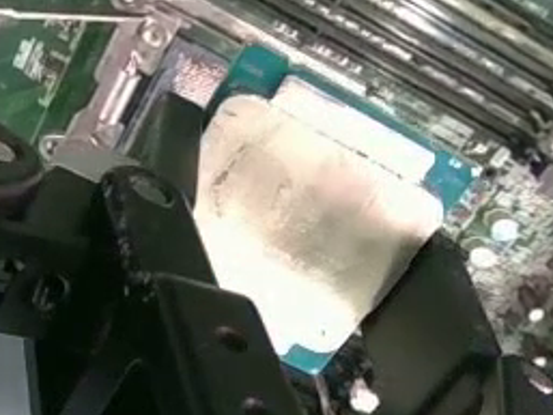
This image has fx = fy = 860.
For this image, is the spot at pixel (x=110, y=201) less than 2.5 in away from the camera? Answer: no
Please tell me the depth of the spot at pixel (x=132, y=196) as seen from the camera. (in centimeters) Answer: Roughly 11.2 cm.
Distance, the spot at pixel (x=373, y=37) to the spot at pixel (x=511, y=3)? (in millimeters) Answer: approx 40 mm
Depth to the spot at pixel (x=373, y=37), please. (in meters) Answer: About 0.254 m from the camera.
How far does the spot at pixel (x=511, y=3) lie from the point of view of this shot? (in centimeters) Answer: Depth: 25.0 cm.
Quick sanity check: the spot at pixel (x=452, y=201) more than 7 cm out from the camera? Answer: yes
